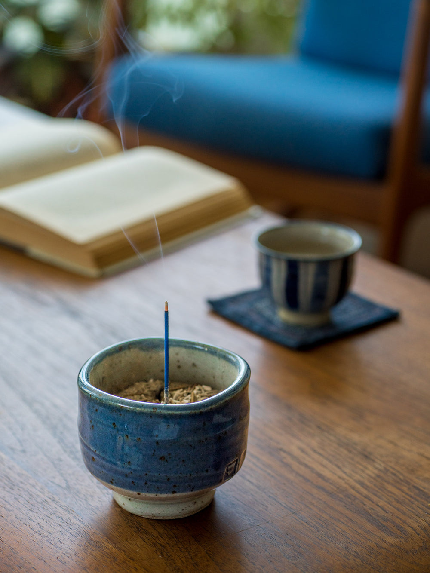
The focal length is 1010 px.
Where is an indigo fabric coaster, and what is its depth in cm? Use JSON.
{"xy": [295, 334], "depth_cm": 77.5}
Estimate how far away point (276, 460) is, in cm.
61.5
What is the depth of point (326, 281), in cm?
76.5
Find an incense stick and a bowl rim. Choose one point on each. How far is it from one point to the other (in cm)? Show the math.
Incense stick: pixel (166, 353), depth: about 54.5 cm
Bowl rim: pixel (156, 407), depth: about 51.2 cm
Difference in the image plane: about 2.5 cm
Depth difference = 54.5 - 51.2 = 3.3 cm
Straight-line distance = sqrt(difference in the image plane^2 + depth difference^2) = sqrt(2.5^2 + 3.3^2) = 4.1 cm
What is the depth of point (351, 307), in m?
0.820
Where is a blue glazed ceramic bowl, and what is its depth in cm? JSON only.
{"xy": [162, 433], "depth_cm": 51.5}
